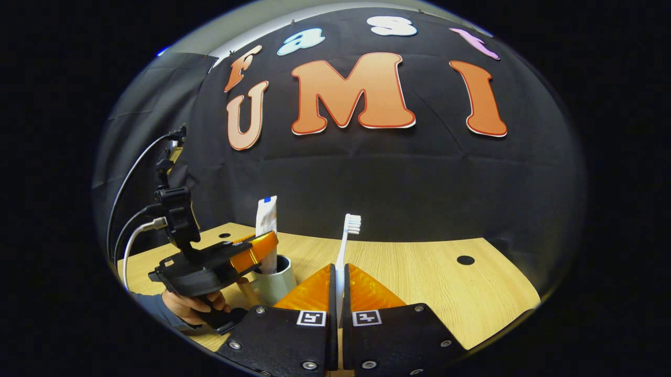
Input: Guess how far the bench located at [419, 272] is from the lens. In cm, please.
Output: 30.8 cm
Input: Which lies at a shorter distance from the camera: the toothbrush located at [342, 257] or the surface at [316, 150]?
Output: the toothbrush located at [342, 257]
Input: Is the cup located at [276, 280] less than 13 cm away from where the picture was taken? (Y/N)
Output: N
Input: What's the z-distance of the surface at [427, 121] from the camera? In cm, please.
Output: 34.2 cm
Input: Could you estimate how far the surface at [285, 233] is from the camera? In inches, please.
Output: 23.9 in
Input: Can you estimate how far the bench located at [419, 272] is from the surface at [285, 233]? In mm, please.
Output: 488 mm
